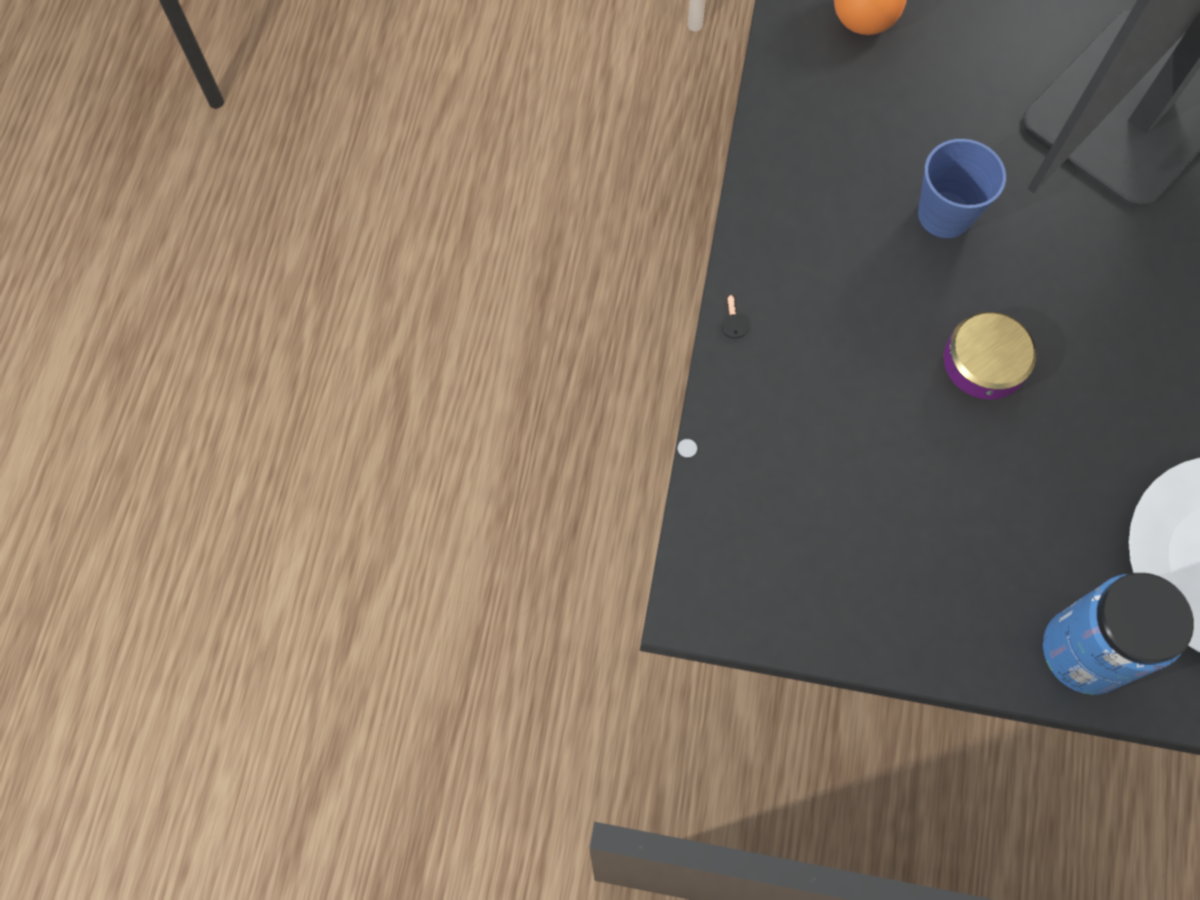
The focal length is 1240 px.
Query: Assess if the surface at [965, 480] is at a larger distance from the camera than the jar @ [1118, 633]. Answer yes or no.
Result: Yes.
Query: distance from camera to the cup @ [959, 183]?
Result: 1.31 m.
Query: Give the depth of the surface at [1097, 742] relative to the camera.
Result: 1.81 m.
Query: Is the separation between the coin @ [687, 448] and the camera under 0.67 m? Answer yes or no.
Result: No.
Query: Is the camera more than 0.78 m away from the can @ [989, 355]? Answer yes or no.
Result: Yes.
